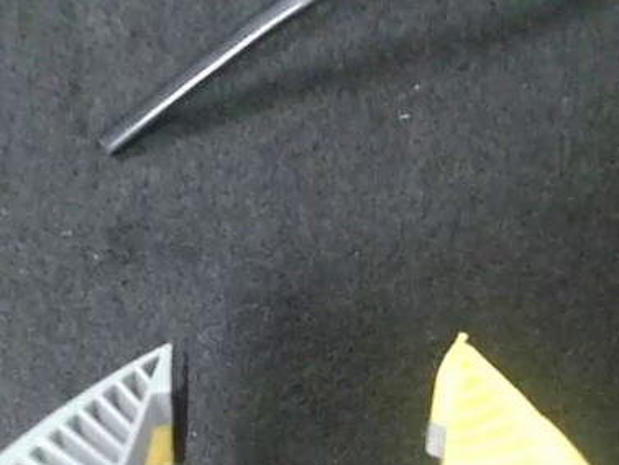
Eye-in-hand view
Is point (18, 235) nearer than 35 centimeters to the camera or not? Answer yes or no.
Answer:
yes
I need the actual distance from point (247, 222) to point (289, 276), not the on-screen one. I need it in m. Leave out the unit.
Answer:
0.014
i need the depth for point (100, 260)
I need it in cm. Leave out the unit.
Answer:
14.9
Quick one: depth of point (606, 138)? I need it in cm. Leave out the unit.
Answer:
15.7
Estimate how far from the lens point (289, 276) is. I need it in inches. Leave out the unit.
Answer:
5.9
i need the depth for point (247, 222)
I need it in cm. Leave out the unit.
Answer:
15.1
